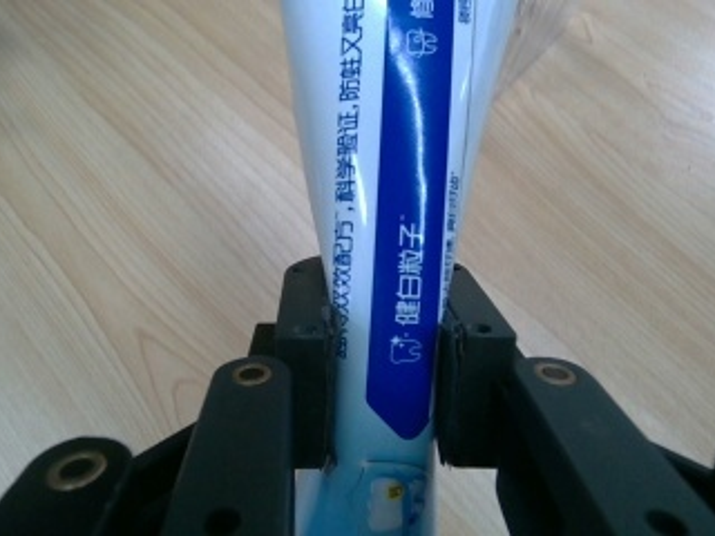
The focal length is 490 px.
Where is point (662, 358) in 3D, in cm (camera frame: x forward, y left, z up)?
(21.8, -13.2, -3.9)

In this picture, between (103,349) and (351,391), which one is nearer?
(351,391)

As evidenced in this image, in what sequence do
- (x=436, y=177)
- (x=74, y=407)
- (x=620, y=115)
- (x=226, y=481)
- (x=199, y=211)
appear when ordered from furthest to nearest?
(x=620, y=115), (x=199, y=211), (x=74, y=407), (x=436, y=177), (x=226, y=481)

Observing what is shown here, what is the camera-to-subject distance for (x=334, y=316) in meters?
0.082

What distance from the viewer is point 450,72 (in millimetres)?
75

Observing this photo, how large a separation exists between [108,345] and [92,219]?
0.217 feet

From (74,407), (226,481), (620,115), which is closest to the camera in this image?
(226,481)

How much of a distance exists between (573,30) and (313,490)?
293 millimetres

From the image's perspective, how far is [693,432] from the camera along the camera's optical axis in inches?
8.20

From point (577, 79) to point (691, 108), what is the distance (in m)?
0.059

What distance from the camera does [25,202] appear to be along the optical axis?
0.239 meters

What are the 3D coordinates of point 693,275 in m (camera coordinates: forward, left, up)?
(0.232, -0.155, -0.004)

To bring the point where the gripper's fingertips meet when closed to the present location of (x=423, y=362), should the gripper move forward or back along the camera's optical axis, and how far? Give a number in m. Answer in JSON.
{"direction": "back", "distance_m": 0.031}

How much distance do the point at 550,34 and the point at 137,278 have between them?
260mm

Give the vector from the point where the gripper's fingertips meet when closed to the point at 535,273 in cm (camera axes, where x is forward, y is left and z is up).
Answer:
(11.8, -8.0, 0.4)

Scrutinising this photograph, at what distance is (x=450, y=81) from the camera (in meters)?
0.075

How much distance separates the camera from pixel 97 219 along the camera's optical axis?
0.775ft

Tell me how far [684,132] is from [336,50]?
0.833 feet

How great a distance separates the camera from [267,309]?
0.222m

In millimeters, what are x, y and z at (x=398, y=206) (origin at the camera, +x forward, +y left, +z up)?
(76, -6, 10)

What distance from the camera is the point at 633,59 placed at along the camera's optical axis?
0.275 metres

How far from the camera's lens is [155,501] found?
0.200ft

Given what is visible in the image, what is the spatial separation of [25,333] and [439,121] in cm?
22.4

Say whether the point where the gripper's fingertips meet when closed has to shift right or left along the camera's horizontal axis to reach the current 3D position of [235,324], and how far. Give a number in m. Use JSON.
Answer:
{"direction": "left", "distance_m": 0.058}

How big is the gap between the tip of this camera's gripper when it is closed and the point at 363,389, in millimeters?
35

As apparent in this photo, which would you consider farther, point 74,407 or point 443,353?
point 74,407
